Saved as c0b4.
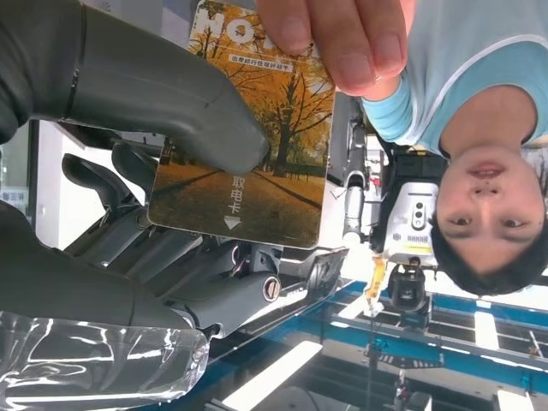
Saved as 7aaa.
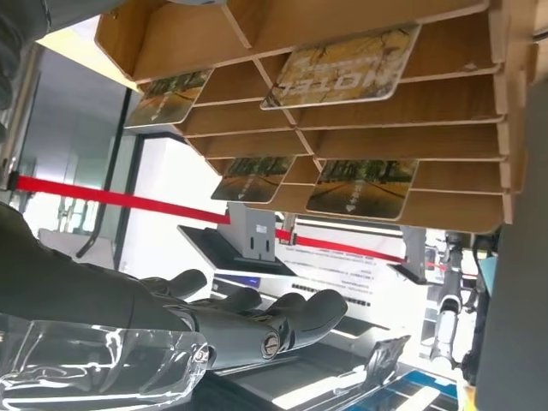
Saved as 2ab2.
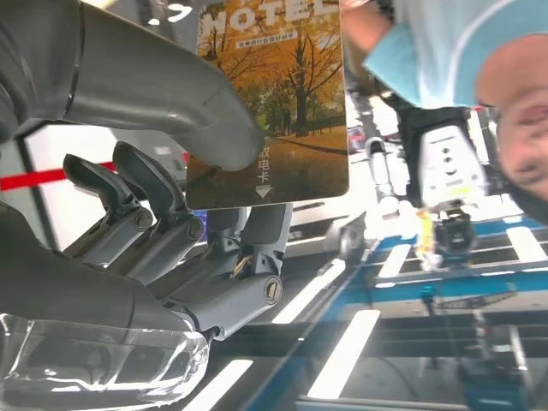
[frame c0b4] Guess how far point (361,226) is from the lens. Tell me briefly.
Looks like 2.03 m.
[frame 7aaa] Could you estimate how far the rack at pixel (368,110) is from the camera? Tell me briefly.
Depth: 0.19 m.
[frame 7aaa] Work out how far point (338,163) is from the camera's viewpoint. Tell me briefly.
Looks like 0.23 m.
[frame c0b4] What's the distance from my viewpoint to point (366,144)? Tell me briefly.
The depth is 2.05 m.
